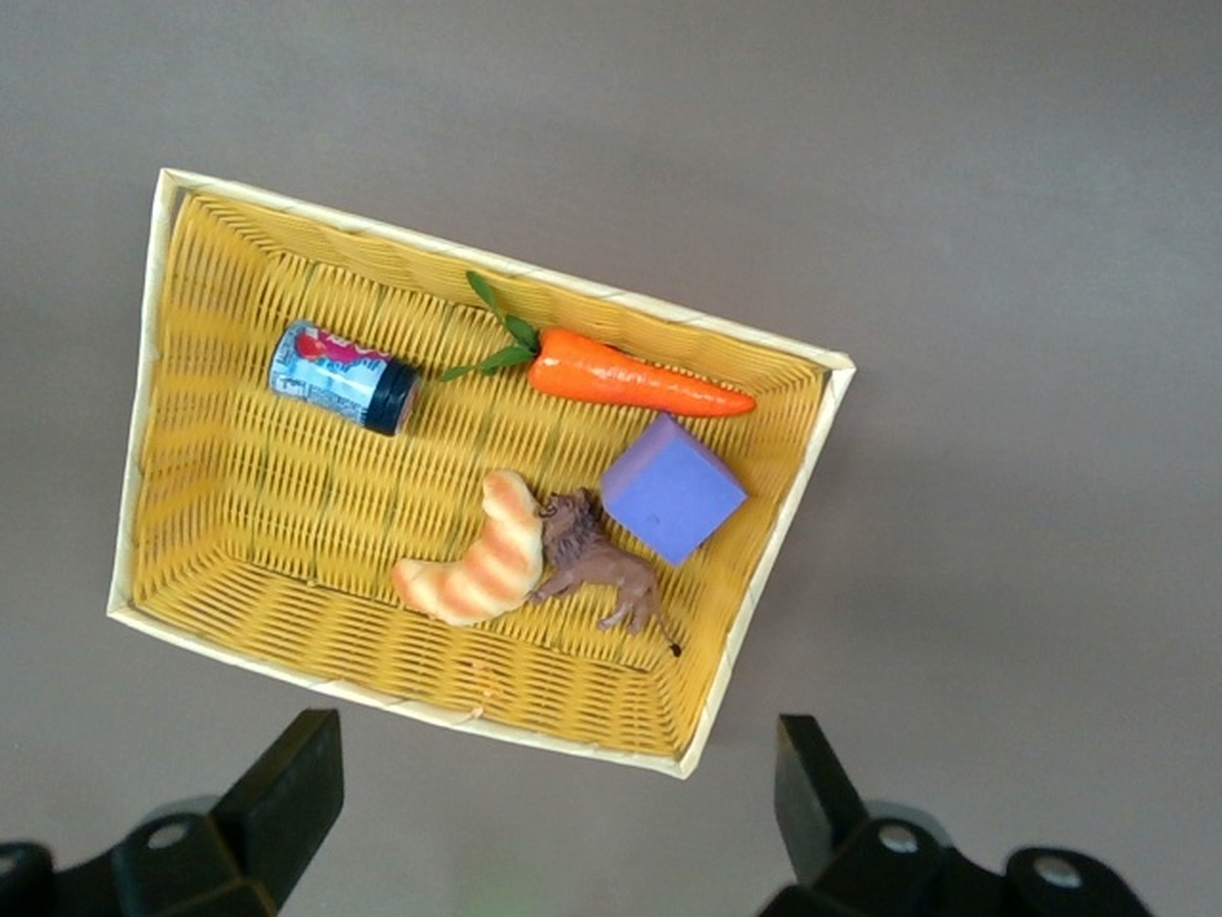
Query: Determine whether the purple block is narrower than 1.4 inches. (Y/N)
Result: N
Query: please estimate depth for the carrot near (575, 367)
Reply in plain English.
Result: Roughly 17 inches.
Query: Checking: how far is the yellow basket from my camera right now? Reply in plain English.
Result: Approximately 20 inches.
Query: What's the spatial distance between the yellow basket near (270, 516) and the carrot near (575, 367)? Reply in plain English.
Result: Roughly 9 inches.
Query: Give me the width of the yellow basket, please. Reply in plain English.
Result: It's about 15 inches across.
